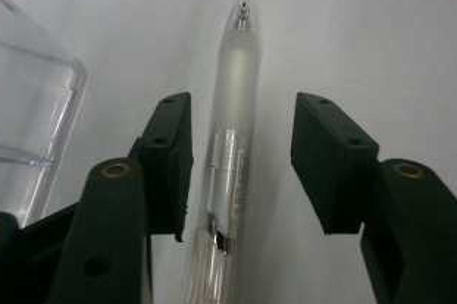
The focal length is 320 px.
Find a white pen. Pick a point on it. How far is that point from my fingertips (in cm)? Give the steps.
Where the fingertips would meet: at (249, 139), depth: about 11.2 cm
White pen: at (238, 55), depth: about 12.9 cm
Forward = object depth - fingertip depth = 12.9 - 11.2 = 1.7 cm
Right of the fingertips: about -0.3 cm
Down from the fingertips: about -3.4 cm
Distance = sqrt(forward^2 + right^2 + down^2) = sqrt(1.7^2 + (-0.3)^2 + (-3.4)^2) = 3.8 cm
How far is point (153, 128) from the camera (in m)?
0.08
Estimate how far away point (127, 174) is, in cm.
7.2
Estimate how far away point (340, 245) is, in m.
0.12
